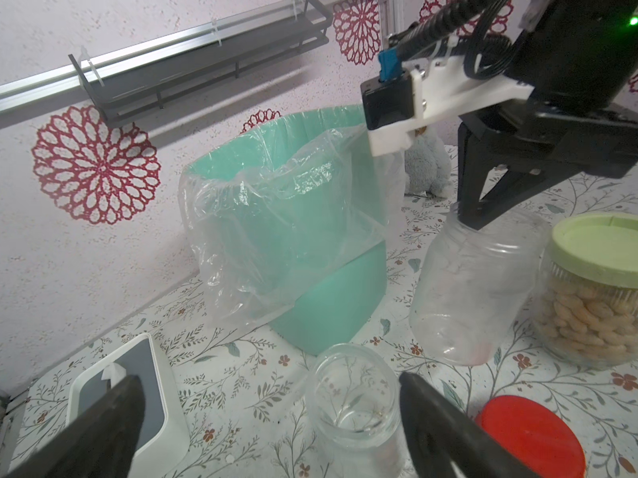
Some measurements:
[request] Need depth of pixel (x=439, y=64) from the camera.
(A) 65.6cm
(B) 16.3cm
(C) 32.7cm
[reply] (B) 16.3cm
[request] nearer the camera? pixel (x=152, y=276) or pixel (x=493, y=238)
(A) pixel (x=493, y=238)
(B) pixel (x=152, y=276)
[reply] (A) pixel (x=493, y=238)
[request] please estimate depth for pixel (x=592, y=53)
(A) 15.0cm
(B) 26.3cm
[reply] (A) 15.0cm
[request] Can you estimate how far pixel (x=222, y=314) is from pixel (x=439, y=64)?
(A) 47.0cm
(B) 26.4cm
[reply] (B) 26.4cm
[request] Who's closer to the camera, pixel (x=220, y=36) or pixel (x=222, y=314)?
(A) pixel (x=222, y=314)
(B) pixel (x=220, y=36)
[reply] (A) pixel (x=222, y=314)
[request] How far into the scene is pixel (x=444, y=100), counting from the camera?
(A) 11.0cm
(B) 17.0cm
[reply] (B) 17.0cm
